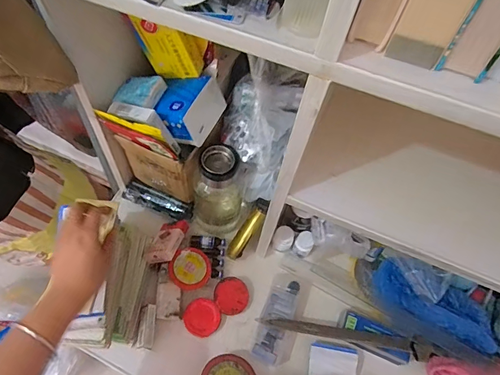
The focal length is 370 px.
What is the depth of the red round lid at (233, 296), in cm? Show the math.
Edge pixels: (231, 276), (231, 315)
Real size ≈ 6.9 cm
Apparent size = 315 - 276 = 39 px
Depth = focal length · real size / apparent size = 370 · 6.9 / 39 = 65.5 cm
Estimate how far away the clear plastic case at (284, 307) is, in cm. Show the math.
Edge pixels: (291, 275), (267, 365)
Real size ≈ 16.0 cm
Apparent size = √((291 - 267)² + (365 - 275)²) = 93 px
Depth = focal length · real size / apparent size = 370 · 16.0 / 93 = 63.7 cm
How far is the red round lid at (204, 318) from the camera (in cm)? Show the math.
Edge pixels: (202, 297), (202, 338)
Real size ≈ 6.9 cm
Apparent size = 338 - 297 = 41 px
Depth = focal length · real size / apparent size = 370 · 6.9 / 41 = 62.3 cm
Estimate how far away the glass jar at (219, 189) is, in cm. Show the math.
Edge pixels: (222, 143), (216, 235)
Real size ≈ 16.5 cm
Apparent size = √((222 - 216)² + (235 - 143)²) = 92 px
Depth = focal length · real size / apparent size = 370 · 16.5 / 92 = 66.4 cm
